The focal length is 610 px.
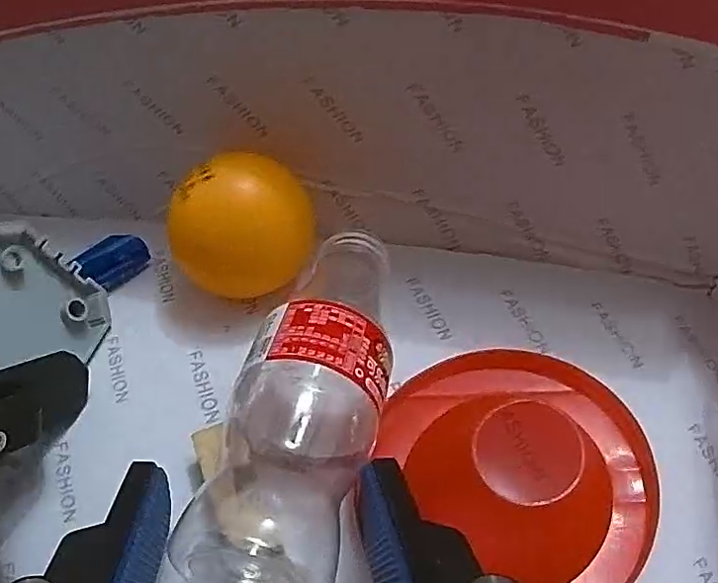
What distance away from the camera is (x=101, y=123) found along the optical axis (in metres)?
0.169

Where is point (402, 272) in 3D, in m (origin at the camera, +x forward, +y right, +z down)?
(0.175, 0.012, -0.006)

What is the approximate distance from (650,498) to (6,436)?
142mm

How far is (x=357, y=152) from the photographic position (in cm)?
16.3

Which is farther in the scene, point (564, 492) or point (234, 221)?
point (234, 221)

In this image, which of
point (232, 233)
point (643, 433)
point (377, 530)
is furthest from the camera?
point (232, 233)

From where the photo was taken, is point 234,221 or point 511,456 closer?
point 511,456

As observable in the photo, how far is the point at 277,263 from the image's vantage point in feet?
0.514

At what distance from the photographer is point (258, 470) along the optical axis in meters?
0.107

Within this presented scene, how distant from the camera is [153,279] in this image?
0.178m

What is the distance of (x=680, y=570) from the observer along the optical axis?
114 millimetres

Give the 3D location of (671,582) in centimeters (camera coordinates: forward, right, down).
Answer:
(11.3, 7.3, 6.3)

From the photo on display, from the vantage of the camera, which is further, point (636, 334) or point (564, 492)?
point (636, 334)

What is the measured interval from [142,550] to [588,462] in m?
0.086

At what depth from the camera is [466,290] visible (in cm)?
17.0

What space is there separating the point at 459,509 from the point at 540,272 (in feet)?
0.280

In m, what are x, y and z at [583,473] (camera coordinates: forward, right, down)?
(0.110, 0.045, 0.035)

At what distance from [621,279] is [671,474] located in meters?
0.062

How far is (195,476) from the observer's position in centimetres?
13.5

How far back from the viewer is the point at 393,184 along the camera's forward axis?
169mm

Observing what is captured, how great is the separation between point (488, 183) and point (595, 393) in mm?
62

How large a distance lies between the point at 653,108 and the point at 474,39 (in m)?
0.046

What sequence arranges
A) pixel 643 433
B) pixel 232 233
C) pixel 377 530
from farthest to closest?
1. pixel 232 233
2. pixel 643 433
3. pixel 377 530
